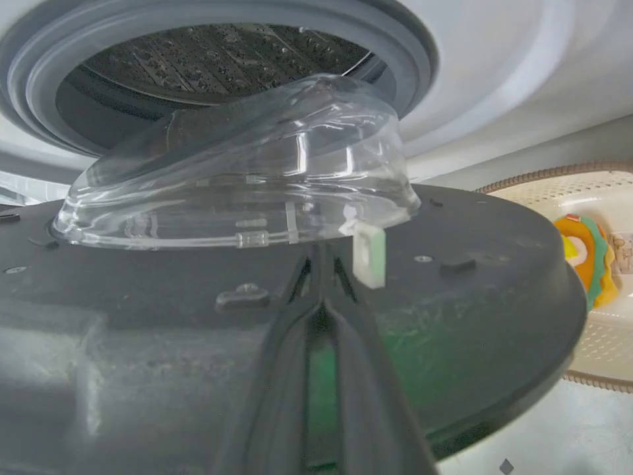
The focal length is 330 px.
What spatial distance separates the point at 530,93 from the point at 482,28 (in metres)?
0.099

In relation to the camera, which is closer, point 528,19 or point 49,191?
point 528,19

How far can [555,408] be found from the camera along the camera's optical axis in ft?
1.794

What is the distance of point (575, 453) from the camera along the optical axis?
52.1cm

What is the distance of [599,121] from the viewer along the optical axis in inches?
14.75

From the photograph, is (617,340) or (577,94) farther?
(617,340)

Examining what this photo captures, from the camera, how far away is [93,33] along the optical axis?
5.75 inches

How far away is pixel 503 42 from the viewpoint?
0.207 metres

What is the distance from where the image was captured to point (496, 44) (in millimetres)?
208

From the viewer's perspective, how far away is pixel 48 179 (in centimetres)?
34.5

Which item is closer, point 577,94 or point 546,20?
point 546,20

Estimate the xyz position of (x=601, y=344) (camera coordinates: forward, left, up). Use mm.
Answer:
(407, -365, -137)

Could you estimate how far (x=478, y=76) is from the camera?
0.832 feet

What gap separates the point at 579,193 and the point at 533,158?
0.083 meters

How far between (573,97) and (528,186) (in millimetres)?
144

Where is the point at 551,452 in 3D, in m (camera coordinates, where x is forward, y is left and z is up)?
(0.555, -0.413, -0.379)

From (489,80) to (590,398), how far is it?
530 mm

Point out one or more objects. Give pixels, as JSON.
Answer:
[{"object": "grey rubber-ringed steel drum", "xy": [211, 59]}]
